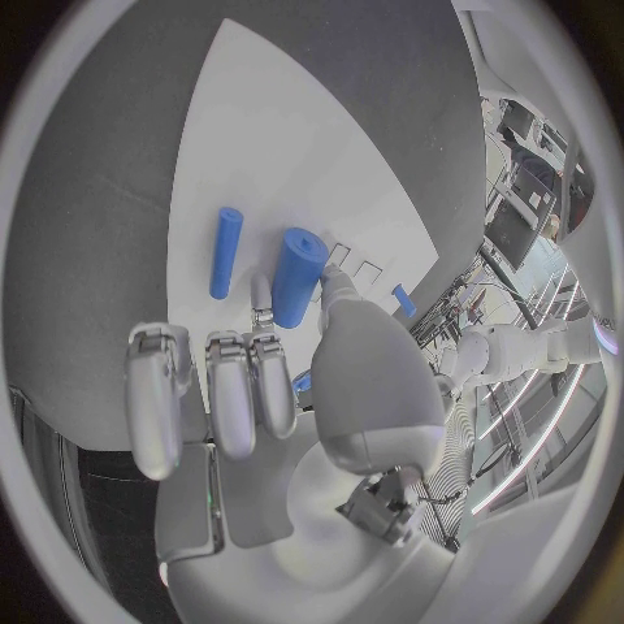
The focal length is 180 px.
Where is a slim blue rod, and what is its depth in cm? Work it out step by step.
Position in the image: (225, 251)
Edge pixels: (220, 299), (231, 208)
Span in pixels = sqrt((231 - 220)^2 + (299 - 208)^2) = 92 px
Real span: about 5.3 cm
Depth = focal length * real span / span in pixels = 180 * 5.3 / 92 = 10.4 cm
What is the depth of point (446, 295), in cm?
57.8
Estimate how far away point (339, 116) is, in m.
0.083
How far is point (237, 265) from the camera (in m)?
0.123
